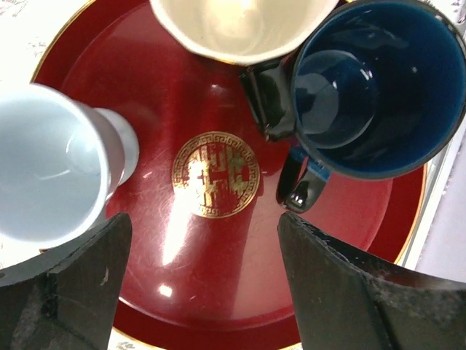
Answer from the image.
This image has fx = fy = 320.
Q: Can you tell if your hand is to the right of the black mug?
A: no
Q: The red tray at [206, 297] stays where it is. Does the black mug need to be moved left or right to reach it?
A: left
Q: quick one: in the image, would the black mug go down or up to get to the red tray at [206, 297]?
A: down
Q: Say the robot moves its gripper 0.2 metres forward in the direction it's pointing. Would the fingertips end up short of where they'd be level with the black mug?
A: no
